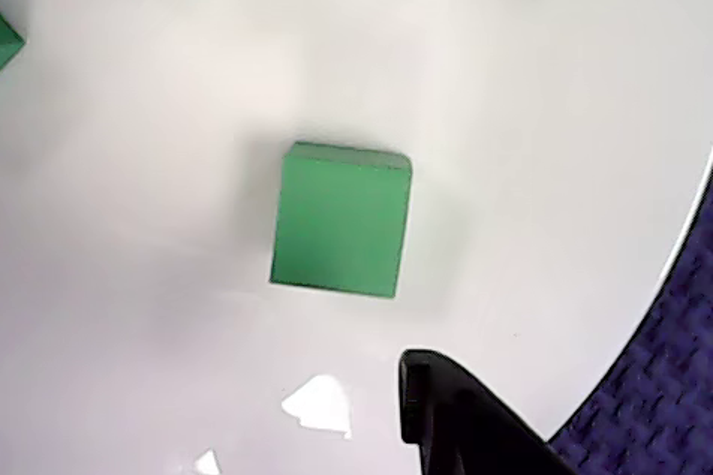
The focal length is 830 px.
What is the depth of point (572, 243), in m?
0.165
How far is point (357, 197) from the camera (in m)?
0.148
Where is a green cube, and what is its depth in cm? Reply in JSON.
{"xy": [345, 197], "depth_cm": 14.8}
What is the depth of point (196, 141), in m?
0.161
